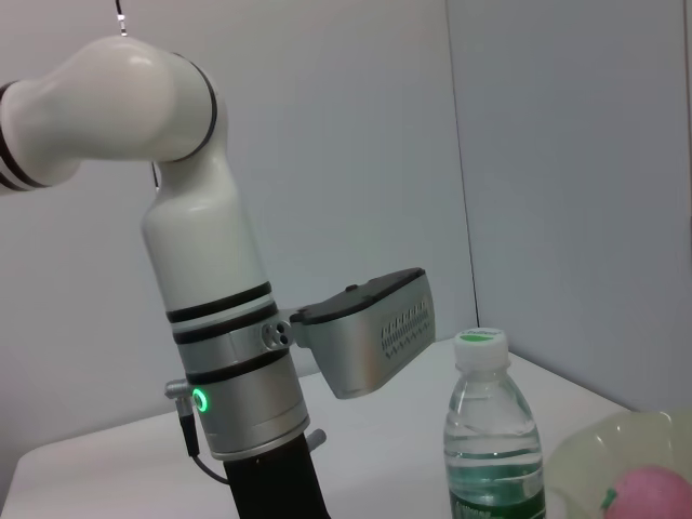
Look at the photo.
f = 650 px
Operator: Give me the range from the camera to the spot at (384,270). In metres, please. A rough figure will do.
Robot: 0.90
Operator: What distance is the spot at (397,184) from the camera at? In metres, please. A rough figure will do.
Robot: 0.88
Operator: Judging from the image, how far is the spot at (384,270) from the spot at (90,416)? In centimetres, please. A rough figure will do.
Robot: 41
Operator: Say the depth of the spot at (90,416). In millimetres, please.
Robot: 797
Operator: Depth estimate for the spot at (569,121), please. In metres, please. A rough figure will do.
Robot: 0.67
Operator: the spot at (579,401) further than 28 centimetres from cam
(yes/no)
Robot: Yes
